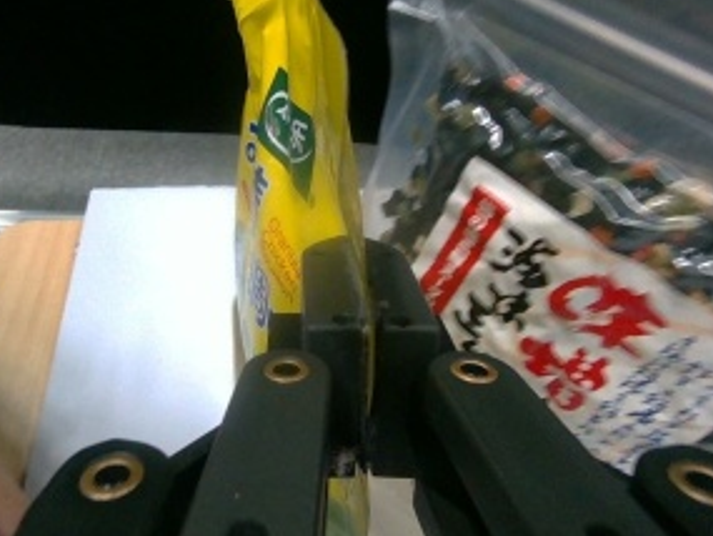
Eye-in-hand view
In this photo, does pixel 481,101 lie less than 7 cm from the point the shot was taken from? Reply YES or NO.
NO

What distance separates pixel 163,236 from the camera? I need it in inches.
It's 14.8 in away.

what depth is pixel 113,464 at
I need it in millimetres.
Estimated at 57 mm.

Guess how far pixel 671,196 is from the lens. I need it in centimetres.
I'd say 14.7 cm.

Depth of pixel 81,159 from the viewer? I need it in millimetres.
1376 mm, roughly.

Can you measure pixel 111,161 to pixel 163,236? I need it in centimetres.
approx 116.9 cm

